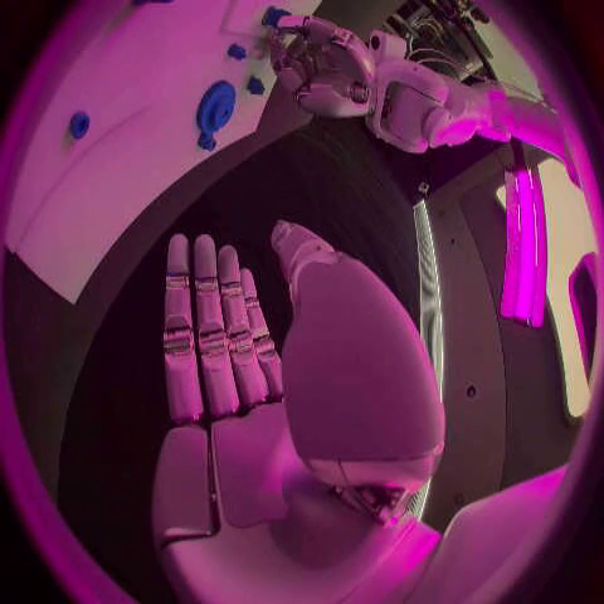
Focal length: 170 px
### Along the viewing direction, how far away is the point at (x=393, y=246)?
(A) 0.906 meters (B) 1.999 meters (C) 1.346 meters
(C) 1.346 meters

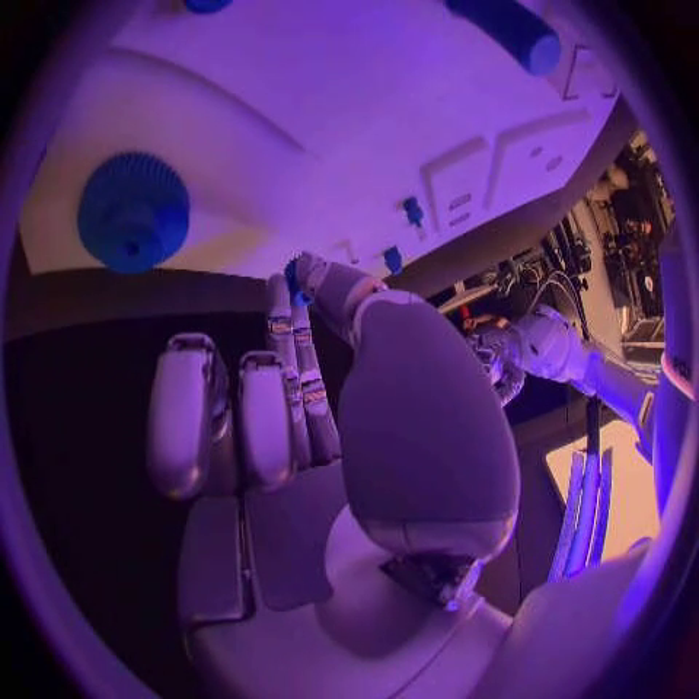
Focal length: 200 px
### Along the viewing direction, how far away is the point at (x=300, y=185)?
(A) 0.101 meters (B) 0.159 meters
(A) 0.101 meters

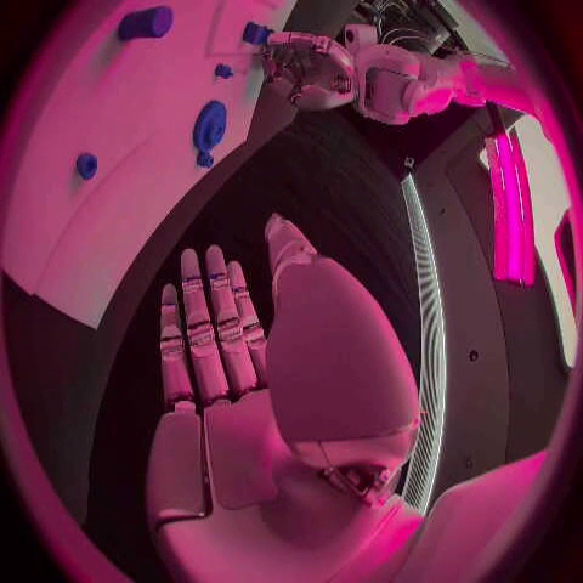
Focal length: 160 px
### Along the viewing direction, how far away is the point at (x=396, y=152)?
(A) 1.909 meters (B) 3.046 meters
(A) 1.909 meters

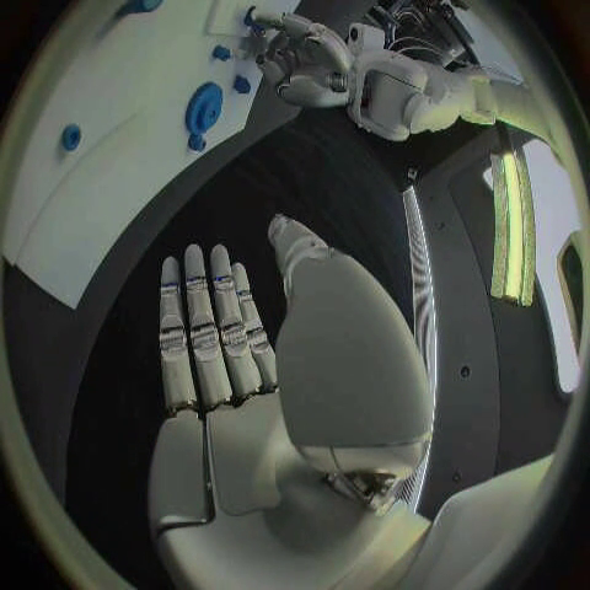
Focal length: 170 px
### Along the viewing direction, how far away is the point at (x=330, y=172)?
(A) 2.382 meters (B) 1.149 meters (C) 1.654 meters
(B) 1.149 meters

